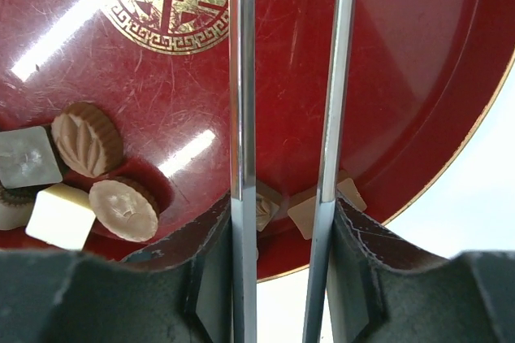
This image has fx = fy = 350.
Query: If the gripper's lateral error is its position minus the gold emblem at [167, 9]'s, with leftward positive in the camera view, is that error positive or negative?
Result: negative
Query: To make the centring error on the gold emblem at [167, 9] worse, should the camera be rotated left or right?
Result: right
